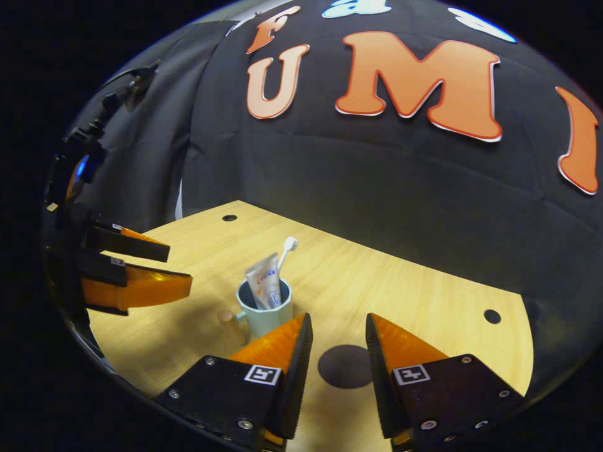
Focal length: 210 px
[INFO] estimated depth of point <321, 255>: 0.46 meters
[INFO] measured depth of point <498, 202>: 0.22 meters
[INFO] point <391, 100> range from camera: 0.27 meters
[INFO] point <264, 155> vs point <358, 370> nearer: point <358, 370>
